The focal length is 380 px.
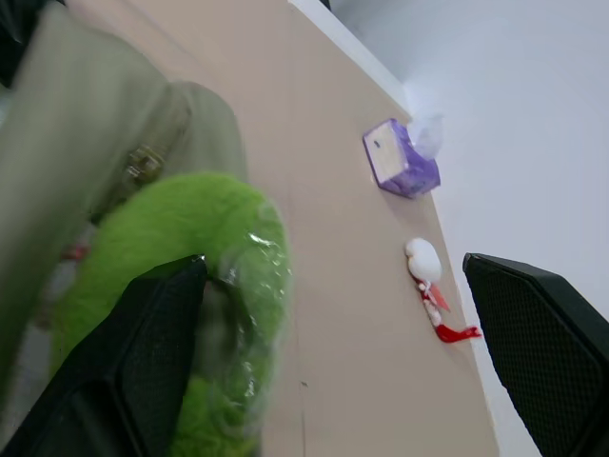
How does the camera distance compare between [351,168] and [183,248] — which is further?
[351,168]

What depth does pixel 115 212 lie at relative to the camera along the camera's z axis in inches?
4.28

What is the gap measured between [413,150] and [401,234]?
12.4 centimetres

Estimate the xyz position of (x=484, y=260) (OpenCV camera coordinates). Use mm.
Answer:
(46, 8, 92)

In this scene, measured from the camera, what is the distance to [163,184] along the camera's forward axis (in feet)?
0.35

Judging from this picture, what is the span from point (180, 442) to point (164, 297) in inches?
1.33

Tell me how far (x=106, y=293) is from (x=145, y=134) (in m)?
0.07

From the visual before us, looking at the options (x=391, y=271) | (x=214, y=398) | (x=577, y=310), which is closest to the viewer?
(x=577, y=310)

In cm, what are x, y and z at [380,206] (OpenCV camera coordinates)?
(11.4, -3.2, 53.1)

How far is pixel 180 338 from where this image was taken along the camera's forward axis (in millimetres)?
79

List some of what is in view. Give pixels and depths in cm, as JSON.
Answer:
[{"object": "keychain", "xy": [423, 261], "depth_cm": 50.8}]

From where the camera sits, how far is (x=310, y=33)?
59.4 cm

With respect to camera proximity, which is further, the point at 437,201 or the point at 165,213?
the point at 437,201

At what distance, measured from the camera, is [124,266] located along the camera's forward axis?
0.310ft

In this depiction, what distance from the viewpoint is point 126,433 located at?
0.200 feet

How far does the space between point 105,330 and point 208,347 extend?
3.3 centimetres

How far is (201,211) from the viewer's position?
0.10 m

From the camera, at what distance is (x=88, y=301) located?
9.1cm
